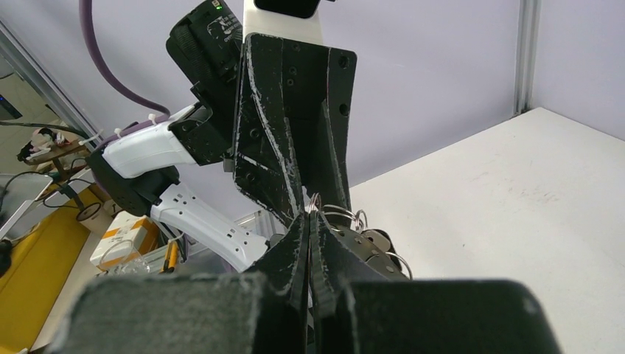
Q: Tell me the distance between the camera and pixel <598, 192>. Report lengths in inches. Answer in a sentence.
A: I'd estimate 23.5 inches.
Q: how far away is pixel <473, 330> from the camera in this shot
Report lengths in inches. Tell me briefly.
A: Depth: 1.2 inches.
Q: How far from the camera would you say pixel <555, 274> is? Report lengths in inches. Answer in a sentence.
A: It's roughly 20.0 inches from the lens.
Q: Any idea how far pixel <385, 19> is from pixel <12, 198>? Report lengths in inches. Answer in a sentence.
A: It comes to 29.2 inches.
